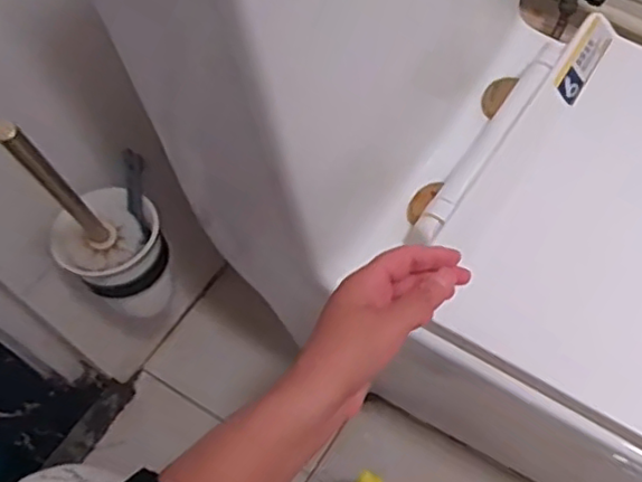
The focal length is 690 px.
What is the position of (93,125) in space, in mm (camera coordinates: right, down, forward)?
(-213, -107, 702)

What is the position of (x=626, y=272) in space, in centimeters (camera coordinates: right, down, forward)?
(27.2, 2.7, 59.1)

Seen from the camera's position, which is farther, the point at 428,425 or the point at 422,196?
the point at 428,425

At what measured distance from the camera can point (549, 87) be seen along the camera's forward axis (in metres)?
0.626

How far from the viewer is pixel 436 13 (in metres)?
0.637

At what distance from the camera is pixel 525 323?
594 mm

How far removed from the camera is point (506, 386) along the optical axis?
0.543 m

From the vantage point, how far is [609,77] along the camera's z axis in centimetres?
64.8

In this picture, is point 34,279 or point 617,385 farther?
point 34,279

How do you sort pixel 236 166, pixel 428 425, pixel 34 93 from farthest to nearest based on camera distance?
pixel 428 425 > pixel 236 166 > pixel 34 93

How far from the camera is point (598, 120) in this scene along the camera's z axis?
2.066 feet

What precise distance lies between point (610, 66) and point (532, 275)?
0.227m

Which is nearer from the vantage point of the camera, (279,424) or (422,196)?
(279,424)

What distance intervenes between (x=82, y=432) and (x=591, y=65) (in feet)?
2.438

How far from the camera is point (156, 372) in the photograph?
3.195ft

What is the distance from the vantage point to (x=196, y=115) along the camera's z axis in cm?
67.4

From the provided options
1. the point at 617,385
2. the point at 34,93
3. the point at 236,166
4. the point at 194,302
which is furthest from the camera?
the point at 194,302

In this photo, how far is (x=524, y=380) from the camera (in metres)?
0.551

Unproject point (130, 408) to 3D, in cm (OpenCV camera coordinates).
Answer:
(-25.3, 22.7, 95.5)

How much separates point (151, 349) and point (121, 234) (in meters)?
0.312

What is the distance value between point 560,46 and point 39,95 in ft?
1.554

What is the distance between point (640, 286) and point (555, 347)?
93 millimetres

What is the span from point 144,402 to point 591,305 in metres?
0.627
